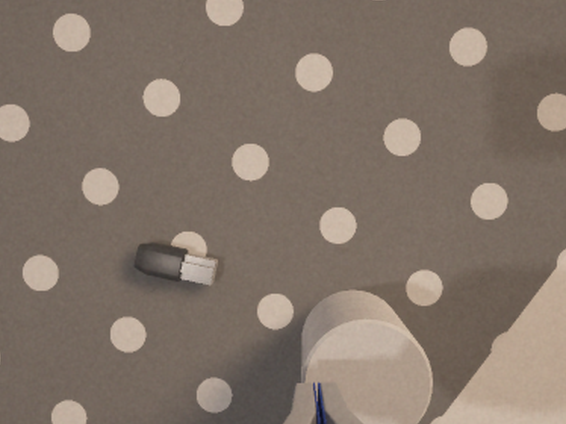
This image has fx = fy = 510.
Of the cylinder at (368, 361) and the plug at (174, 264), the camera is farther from the plug.
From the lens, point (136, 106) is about 0.248 meters away.
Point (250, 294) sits 0.250 meters from the camera.
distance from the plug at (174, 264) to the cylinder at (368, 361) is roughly 0.101 meters
